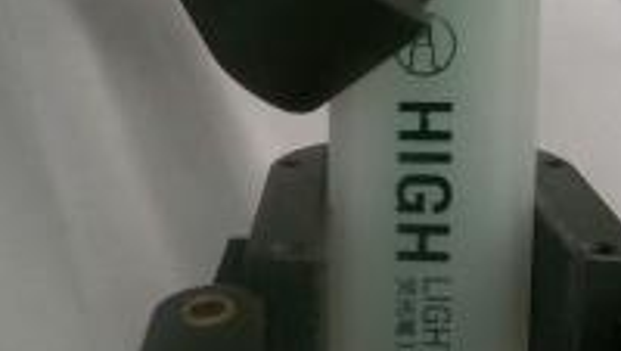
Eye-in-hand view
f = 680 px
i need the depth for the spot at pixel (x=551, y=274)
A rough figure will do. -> About 7 centimetres from the camera.
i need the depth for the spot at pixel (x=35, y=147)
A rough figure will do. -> About 18 centimetres from the camera.
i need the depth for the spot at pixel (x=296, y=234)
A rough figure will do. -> About 7 centimetres from the camera.
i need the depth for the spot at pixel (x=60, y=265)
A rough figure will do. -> About 16 centimetres from the camera.
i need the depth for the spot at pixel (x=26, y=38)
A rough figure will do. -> About 19 centimetres from the camera.
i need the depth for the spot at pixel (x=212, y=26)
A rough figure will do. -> About 7 centimetres from the camera.
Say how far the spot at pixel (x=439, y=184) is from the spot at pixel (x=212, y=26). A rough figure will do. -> Best guess: 3 centimetres.
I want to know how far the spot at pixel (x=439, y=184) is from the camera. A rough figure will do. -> About 7 centimetres from the camera.
